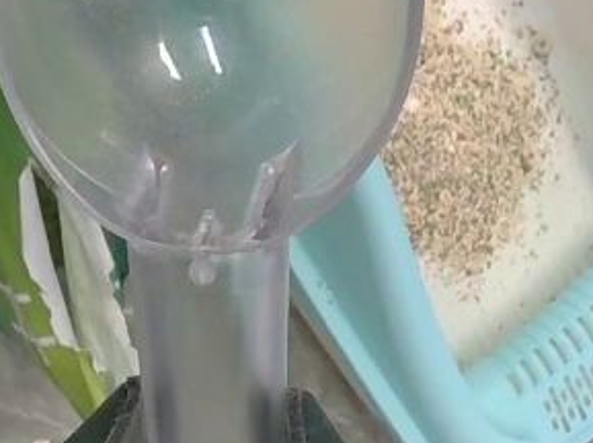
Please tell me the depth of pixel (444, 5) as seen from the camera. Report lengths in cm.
58.7 centimeters.
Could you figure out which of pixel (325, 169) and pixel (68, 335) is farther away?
Pixel (68, 335).
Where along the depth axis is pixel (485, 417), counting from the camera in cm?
45.8 centimeters.
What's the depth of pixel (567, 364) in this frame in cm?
50.5 centimeters.
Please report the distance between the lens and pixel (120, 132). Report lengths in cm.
11.0 centimeters.
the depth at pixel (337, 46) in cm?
11.3 centimeters.
